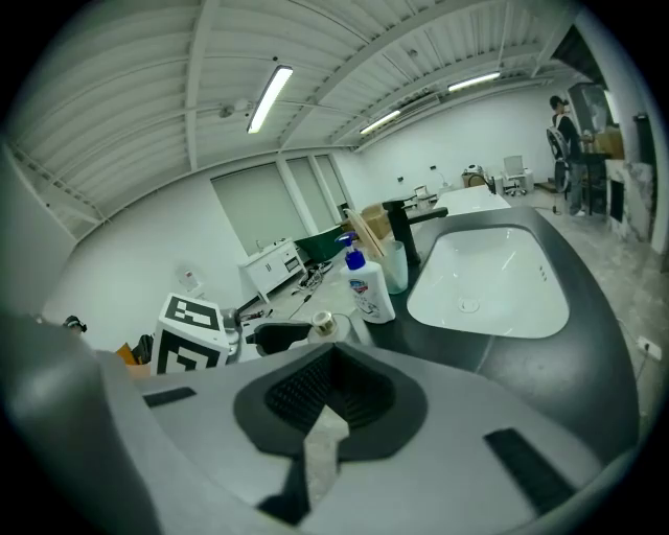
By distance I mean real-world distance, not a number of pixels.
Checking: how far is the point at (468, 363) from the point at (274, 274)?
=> approximately 2.719 m
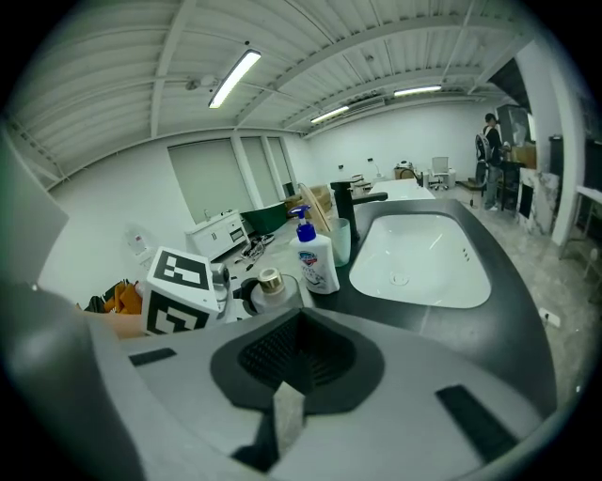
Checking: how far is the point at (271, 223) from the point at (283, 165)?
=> approximately 2.183 m
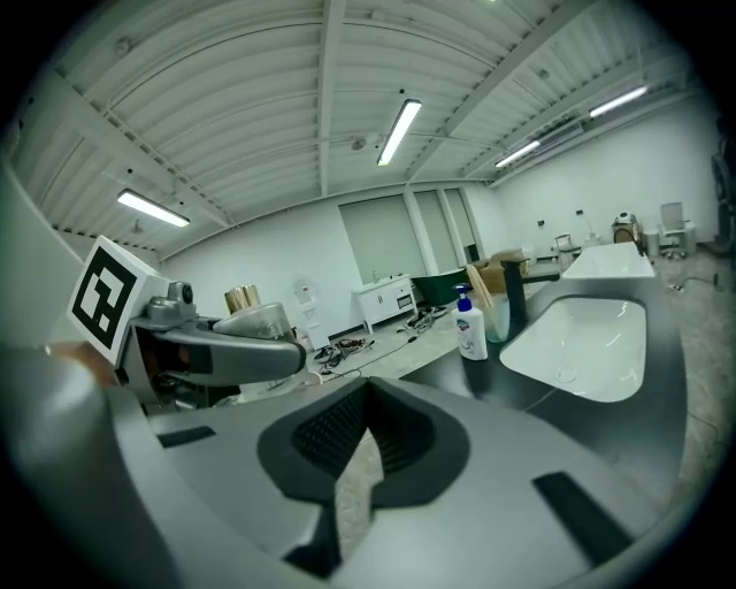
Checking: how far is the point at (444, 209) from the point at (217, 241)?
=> approximately 4.812 m
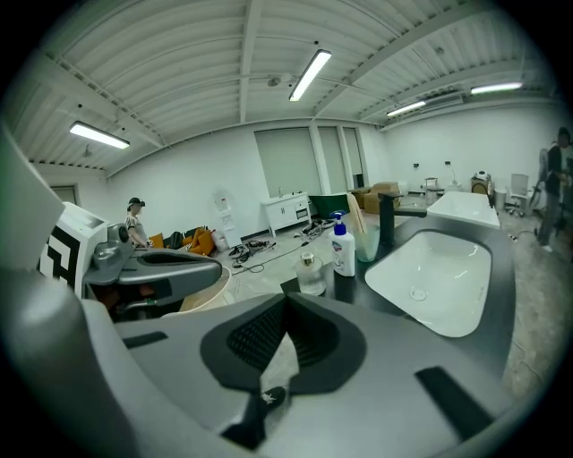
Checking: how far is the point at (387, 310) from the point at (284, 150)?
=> approximately 3.519 m
